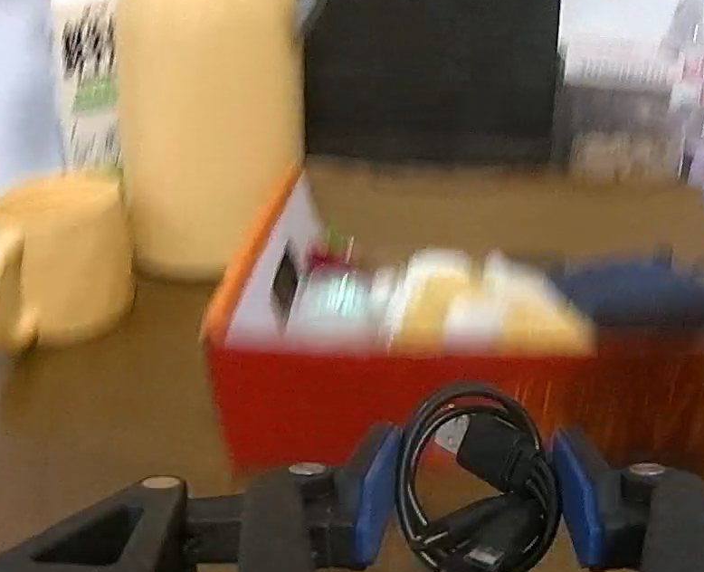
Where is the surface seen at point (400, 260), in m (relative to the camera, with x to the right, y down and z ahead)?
(0.034, -0.018, 0.476)

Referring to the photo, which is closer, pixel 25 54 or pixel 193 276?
pixel 193 276

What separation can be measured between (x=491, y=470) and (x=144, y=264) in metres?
0.385

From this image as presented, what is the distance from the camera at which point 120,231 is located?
1.331ft

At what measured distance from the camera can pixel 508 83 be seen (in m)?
0.534

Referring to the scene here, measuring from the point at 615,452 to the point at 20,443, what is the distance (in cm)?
28.2

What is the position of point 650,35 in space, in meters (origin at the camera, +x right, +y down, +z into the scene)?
(0.294, -0.256, 0.603)

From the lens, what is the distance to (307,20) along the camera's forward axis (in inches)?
16.64

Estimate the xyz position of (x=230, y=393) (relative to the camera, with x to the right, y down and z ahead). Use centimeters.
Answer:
(-4.9, 4.2, 26.5)

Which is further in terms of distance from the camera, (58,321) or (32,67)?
(32,67)

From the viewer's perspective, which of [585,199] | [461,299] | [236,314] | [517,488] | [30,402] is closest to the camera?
[517,488]

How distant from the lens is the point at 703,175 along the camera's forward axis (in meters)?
0.487

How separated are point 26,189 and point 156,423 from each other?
20.7cm

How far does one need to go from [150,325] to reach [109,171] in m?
0.201

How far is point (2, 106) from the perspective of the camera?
70.8cm

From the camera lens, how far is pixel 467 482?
273 millimetres

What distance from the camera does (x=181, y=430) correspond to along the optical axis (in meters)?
0.315

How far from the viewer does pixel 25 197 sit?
0.417 metres

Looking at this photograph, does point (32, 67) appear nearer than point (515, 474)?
No

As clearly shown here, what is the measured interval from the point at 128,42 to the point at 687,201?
0.403 meters

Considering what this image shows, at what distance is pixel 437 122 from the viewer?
22.00 inches

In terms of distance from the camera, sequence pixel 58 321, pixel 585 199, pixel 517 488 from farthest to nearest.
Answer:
pixel 585 199 > pixel 58 321 > pixel 517 488

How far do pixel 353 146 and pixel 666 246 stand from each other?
0.275 m
